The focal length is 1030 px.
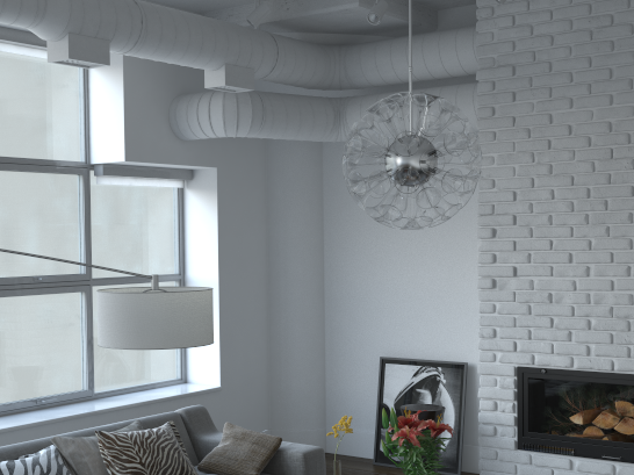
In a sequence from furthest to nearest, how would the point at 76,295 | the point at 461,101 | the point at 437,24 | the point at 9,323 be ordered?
1. the point at 76,295
2. the point at 9,323
3. the point at 437,24
4. the point at 461,101

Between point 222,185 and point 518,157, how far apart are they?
2139 millimetres

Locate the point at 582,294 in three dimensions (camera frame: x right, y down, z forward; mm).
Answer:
(1549, 337, 6187)

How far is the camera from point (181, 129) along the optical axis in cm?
689

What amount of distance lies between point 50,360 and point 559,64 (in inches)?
860

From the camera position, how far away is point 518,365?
21.1 feet

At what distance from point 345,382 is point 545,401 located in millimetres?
1876

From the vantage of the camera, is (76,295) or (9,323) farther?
(76,295)

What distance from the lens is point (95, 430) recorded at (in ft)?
17.1

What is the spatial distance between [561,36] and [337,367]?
297cm

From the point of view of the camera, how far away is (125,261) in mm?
28848

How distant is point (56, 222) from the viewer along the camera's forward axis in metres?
26.9

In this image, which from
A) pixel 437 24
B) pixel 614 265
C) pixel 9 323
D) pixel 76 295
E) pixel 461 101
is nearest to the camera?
pixel 614 265

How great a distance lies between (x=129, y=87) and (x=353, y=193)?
9.48ft

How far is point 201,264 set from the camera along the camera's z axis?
742 centimetres

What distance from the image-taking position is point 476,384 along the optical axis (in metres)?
7.21

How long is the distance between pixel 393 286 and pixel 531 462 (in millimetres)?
1745

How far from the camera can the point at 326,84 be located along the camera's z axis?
286 inches

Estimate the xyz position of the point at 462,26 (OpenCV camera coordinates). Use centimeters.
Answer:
(99, -145, 726)

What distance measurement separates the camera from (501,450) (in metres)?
6.48

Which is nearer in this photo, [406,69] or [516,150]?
[516,150]

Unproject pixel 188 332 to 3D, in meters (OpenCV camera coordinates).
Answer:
(-0.45, 0.34, 3.62)

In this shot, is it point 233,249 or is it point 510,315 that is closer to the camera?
point 510,315
